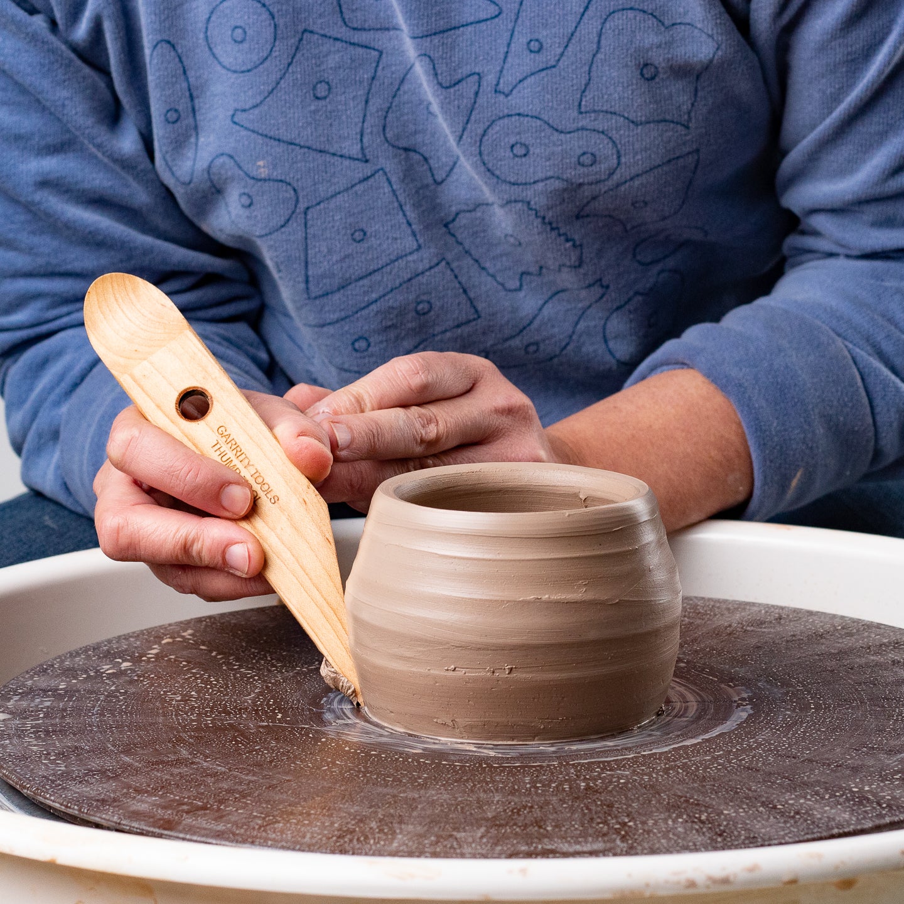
Query: What is the depth value of the wooden pottery tool?
Result: 59.6 cm
Query: What is the depth value of the clay pot?
Result: 50.7 cm
Query: open gripper how much for the clay pot?
Result: 11.1 cm
Query: So how long's the wooden pottery tool?
Result: 19.2 cm
